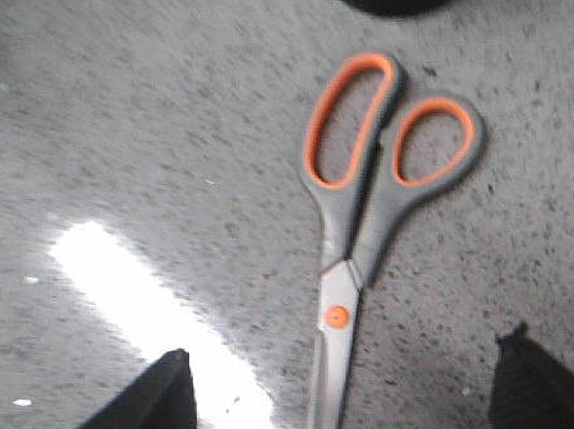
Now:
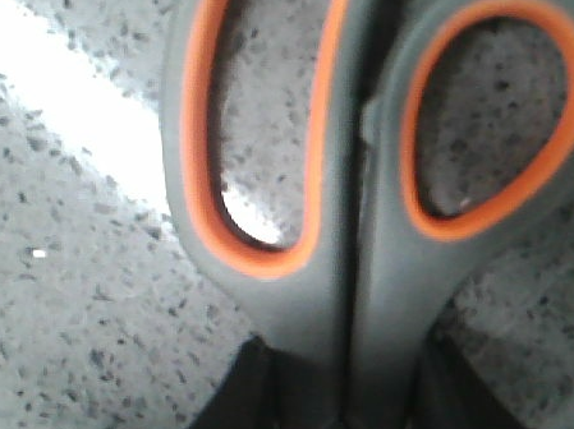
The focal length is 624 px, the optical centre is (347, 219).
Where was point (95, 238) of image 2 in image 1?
[239, 173]
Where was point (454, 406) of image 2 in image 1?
on the gripper
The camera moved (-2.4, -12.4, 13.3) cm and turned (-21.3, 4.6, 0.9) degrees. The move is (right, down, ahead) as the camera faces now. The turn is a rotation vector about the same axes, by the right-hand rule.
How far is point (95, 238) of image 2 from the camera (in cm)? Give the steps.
Same point in image 1: (239, 173)
Lens distortion: small
Corrected for the turn = (239, 173) rotated by (21.3, -4.6, -0.9) degrees = (169, -80)
Shift in y = -80 - 238 = -318 px
Pixels from centre = -80 - 219 = -299 px
Depth = (focal length * move down - pixels from centre * move ahead) / shift = (624 * (-12.4) - (-299) * 13.3) / (-318) = (-7737.6 - (-3976.7)) / (-318) = -3760.9 / (-318) = 11.8 cm
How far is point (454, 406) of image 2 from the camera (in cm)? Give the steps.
Same point in image 1: it moves with the camera, so can't triangulate
Estimated depth: about 8.8 cm
